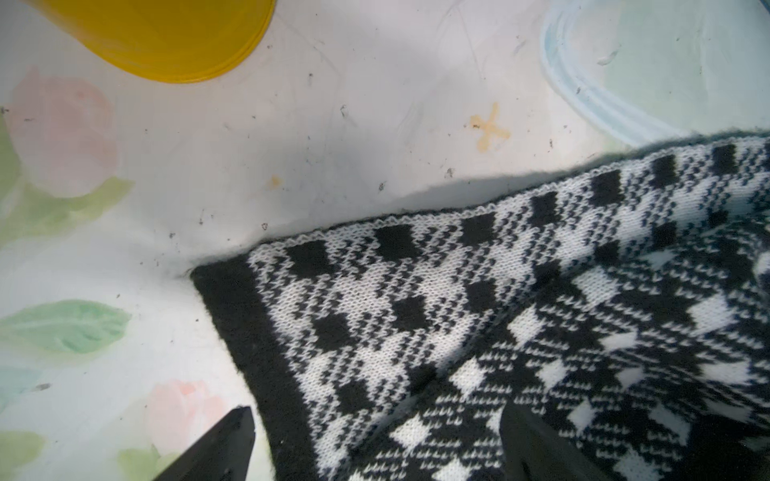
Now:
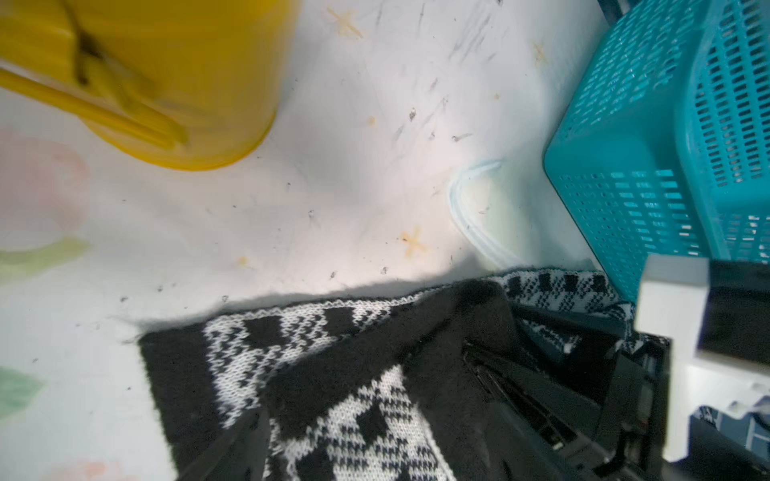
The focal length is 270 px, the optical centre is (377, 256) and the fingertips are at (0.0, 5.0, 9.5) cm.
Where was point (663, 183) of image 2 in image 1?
out of view
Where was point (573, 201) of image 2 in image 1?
out of view
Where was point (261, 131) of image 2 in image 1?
[265, 9]
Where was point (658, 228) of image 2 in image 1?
out of view
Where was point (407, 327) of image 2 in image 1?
[486, 245]
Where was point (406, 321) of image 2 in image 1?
[484, 237]
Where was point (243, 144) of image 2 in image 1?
[249, 33]
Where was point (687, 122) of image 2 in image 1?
out of view
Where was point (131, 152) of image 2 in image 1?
[139, 72]
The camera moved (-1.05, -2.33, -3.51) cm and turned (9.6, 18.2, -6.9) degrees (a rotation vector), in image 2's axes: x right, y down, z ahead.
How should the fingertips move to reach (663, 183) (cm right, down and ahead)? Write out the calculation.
Match in image 1: out of view, so can't triangulate
Estimated depth ≈ 18.3 cm
Right of the camera ≈ 19.5 cm
Down from the camera ≈ -4.7 cm
From the fingertips = (right, down, depth) - fingertips = (19.5, -4.7, 18.3) - (0.0, 5.0, 9.5) = (19.5, -9.7, 8.8) cm
Between the fingers? no
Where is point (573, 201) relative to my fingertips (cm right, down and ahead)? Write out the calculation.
Match in image 1: out of view, so can't triangulate
Estimated depth ≈ 25.9 cm
Right of the camera ≈ 18.9 cm
Down from the camera ≈ -5.0 cm
From the fingertips = (right, down, depth) - fingertips = (18.9, -5.0, 25.9) - (0.0, 5.0, 9.5) = (18.9, -10.0, 16.4) cm
Between the fingers? no
